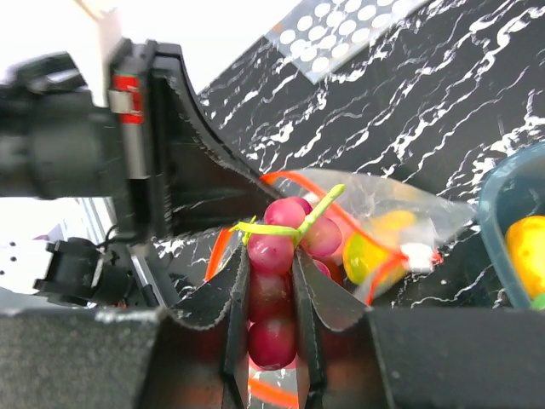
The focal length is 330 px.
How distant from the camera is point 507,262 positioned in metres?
0.290

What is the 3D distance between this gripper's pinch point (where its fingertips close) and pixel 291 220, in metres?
0.026

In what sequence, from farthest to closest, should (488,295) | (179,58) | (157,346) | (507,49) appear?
(507,49) > (488,295) > (179,58) > (157,346)

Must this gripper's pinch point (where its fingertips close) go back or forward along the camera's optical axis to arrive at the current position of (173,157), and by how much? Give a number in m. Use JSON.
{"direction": "forward", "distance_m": 0.025}

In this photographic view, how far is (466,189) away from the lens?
40.2 cm

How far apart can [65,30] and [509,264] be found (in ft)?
1.136

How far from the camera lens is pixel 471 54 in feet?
1.547

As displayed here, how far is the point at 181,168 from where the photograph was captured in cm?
18.2

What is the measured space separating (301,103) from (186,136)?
426mm

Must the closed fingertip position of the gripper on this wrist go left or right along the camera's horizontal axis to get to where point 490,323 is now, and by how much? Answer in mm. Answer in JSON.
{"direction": "right", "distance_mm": 23}

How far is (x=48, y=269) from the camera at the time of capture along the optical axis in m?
0.416

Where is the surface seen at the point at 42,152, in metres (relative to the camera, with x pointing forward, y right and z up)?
(0.147, -0.104, 0.025)

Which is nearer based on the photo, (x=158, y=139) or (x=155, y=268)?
(x=158, y=139)

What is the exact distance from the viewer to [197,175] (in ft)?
0.616

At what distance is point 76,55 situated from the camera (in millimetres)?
120

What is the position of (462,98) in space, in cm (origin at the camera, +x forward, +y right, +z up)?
(45.1, 25.5, 15.0)

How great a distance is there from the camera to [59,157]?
14.9cm

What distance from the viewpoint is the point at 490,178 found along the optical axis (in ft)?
1.063

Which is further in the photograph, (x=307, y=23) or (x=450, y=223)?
(x=307, y=23)

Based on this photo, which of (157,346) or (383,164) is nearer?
(157,346)

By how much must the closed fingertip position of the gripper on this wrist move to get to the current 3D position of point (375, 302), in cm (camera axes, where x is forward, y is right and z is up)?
(24.3, 12.0, -9.1)

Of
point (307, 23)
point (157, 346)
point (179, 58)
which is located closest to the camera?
point (157, 346)

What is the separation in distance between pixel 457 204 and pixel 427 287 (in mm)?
108

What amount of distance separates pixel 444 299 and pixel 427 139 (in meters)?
0.211

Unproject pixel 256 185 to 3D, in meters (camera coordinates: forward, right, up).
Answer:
(0.206, -0.012, 0.014)

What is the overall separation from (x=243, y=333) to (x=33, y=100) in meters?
0.141

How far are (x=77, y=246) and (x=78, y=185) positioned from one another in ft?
1.120
